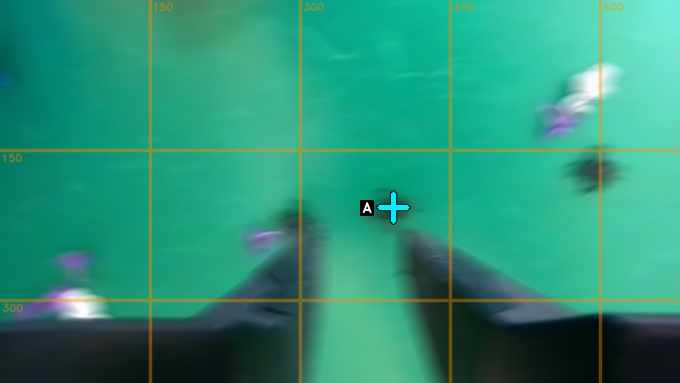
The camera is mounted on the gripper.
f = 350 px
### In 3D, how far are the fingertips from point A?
141 millimetres

